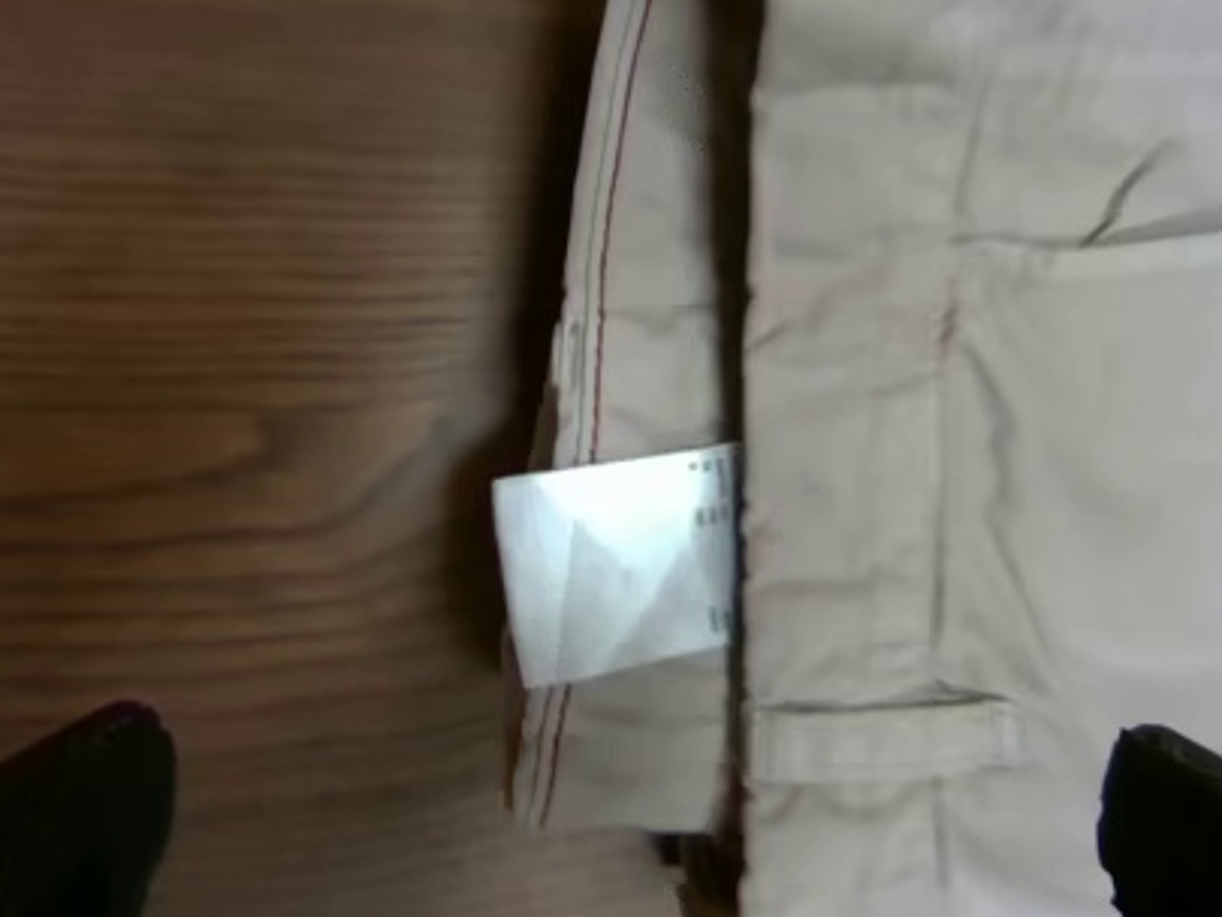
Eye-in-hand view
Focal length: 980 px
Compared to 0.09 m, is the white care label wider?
no

